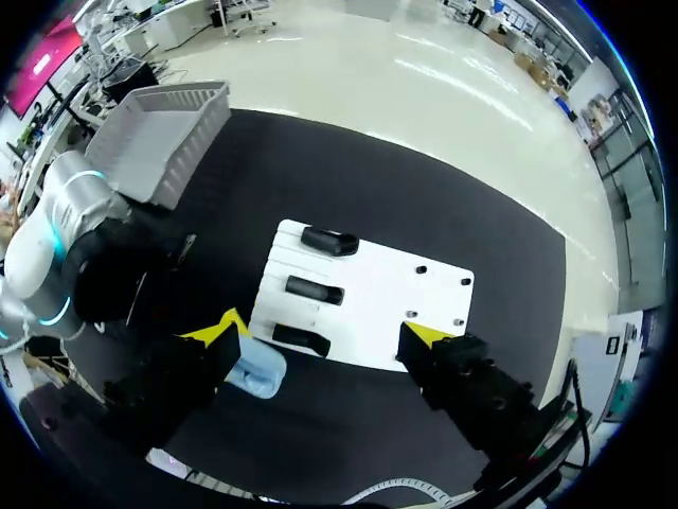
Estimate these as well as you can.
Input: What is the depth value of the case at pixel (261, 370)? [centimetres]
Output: 12.8 centimetres
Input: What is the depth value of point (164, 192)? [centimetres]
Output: 25.6 centimetres
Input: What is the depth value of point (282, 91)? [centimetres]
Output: 36.6 centimetres
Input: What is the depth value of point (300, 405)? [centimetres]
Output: 23.9 centimetres
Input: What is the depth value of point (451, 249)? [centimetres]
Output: 29.7 centimetres
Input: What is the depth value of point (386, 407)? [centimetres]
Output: 24.2 centimetres
